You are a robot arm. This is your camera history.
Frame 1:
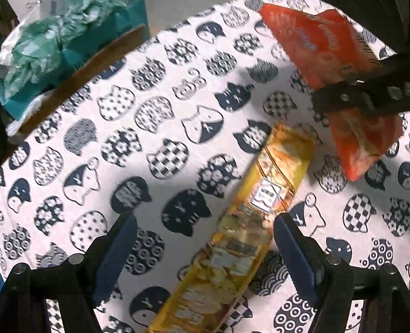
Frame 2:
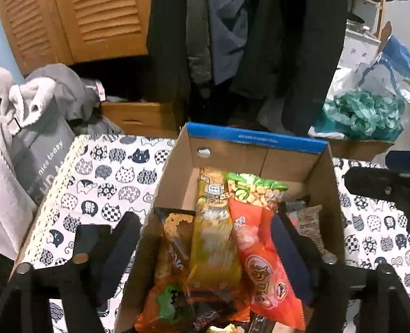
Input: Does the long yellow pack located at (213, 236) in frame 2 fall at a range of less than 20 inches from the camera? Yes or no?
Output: yes
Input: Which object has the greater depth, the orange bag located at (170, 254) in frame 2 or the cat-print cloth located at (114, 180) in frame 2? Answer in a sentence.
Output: Given the orange bag located at (170, 254) in frame 2 and the cat-print cloth located at (114, 180) in frame 2, the farther one from the lens is the cat-print cloth.
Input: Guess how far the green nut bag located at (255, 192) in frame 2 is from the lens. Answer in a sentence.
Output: The green nut bag located at (255, 192) in frame 2 has a depth from the camera of 10.5 inches.
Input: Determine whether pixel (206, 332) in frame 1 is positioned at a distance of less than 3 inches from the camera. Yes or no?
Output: no
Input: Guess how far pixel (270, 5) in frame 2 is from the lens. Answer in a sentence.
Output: Pixel (270, 5) in frame 2 has a depth from the camera of 16.6 inches.
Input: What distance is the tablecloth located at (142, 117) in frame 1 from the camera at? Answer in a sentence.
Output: The image puts the tablecloth located at (142, 117) in frame 1 at a depth of 8.3 inches.
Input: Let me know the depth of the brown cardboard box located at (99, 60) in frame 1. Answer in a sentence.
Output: The distance between the lens and the brown cardboard box located at (99, 60) in frame 1 is 13.7 inches.
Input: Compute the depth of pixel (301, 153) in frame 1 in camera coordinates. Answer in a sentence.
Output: In camera coordinates, pixel (301, 153) in frame 1 has a depth of 6.6 inches.
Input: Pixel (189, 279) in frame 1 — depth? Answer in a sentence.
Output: Along the camera's viewing axis, pixel (189, 279) in frame 1 is 5.2 inches out.
